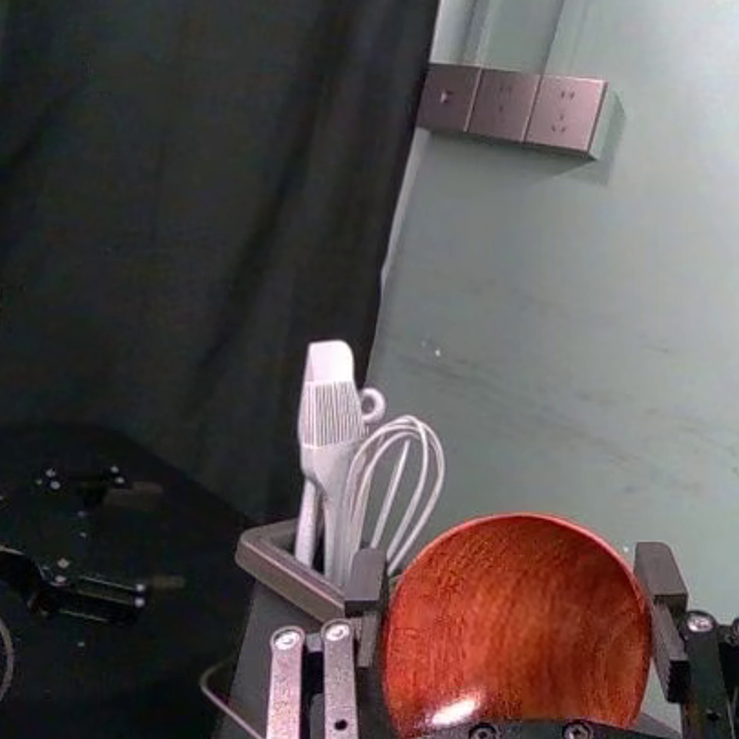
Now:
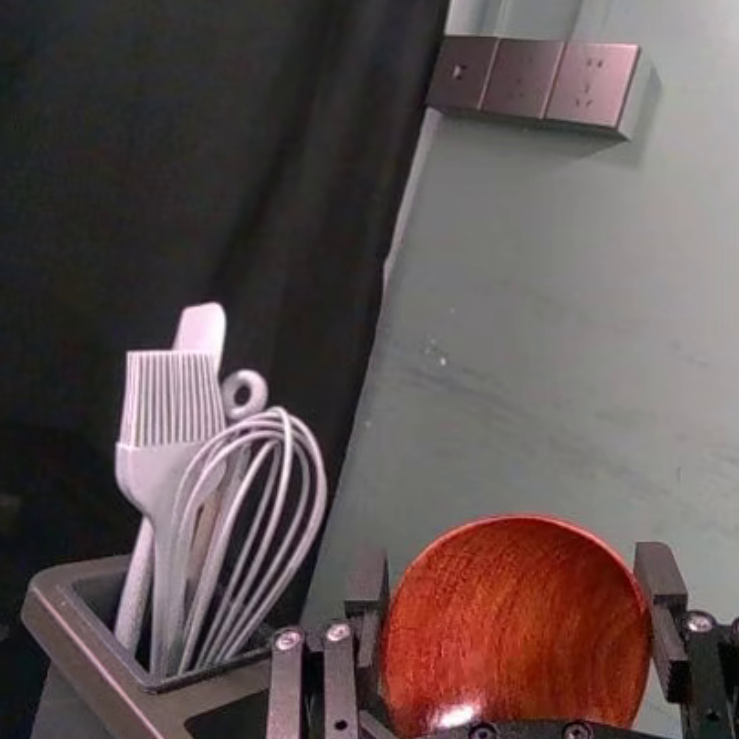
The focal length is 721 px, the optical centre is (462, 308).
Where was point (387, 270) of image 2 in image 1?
[385, 274]
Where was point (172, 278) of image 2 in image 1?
[197, 288]
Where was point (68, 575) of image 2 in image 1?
[264, 534]
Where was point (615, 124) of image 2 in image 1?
[587, 148]
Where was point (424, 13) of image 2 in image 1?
[410, 42]
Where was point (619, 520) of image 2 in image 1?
[599, 485]
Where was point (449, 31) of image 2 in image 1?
[434, 60]
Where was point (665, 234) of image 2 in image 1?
[630, 242]
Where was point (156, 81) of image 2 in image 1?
[181, 115]
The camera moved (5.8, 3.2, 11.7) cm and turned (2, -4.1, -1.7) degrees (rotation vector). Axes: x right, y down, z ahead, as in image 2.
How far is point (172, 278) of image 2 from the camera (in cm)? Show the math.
In image 1: (197, 288)
Lens distortion: small
Without the rotation = (197, 288) rotated by (-2, 4.1, 1.7) degrees = (255, 306)
Disparity in x = 255 - 172 = 83 px
Pixels from centre = 255 - 462 = -207 px
Depth = (focal length * move right - pixels from centre * move ahead) / disparity = (721 * 5.8 - (-207) * 11.7) / 83 = (4181.8 - (-2421.9)) / 83 = 6603.7 / 83 = 79.6 cm
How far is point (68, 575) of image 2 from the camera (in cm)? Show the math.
In image 1: (264, 534)
Lens distortion: small
Without the rotation = (264, 534) rotated by (-2, 4.1, 1.7) degrees = (310, 553)
Disparity in x = 310 - 68 = 242 px
Pixels from centre = 310 - 462 = -152 px
Depth = (focal length * move right - pixels from centre * move ahead) / disparity = (721 * 5.8 - (-152) * 11.7) / 242 = (4181.8 - (-1778.4)) / 242 = 5960.2 / 242 = 24.6 cm
